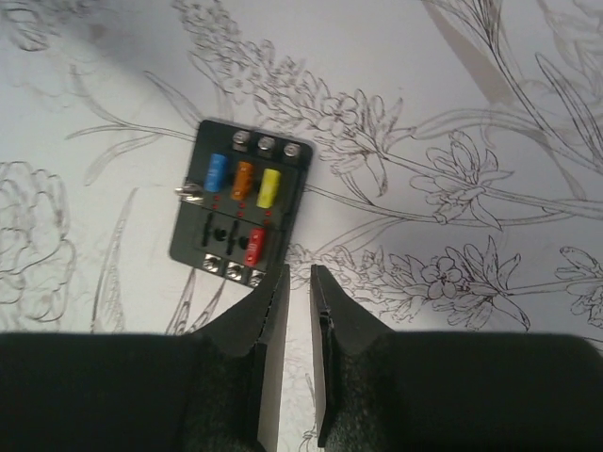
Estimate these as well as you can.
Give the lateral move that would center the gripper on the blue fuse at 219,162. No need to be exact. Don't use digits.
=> left: thirty-seven millimetres
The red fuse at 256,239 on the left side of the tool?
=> yep
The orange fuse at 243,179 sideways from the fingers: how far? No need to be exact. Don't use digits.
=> left: twenty-five millimetres
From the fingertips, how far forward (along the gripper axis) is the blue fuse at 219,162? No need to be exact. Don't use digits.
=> sixty-two millimetres
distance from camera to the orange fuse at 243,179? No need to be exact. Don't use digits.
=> one hundred eighty-three millimetres
